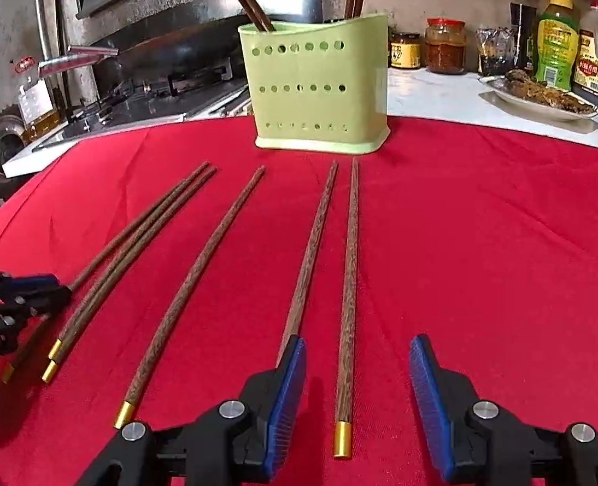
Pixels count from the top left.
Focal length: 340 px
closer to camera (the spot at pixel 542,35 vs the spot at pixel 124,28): the spot at pixel 542,35
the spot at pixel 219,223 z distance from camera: 25.8 cm
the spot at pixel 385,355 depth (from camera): 15.0 cm
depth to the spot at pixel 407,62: 65.7 cm
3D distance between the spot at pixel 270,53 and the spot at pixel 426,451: 33.4 cm
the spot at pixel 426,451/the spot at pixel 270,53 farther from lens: the spot at pixel 270,53
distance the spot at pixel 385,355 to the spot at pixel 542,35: 77.9 cm
